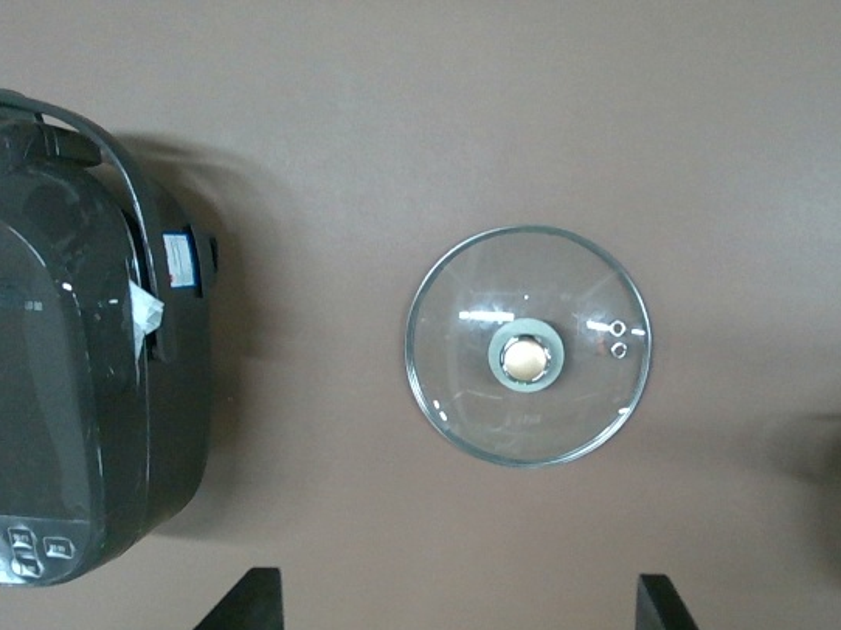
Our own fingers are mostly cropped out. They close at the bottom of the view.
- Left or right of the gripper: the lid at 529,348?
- right
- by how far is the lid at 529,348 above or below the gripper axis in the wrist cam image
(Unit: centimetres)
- 5.6 centimetres up
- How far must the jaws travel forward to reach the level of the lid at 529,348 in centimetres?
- about 39.2 centimetres
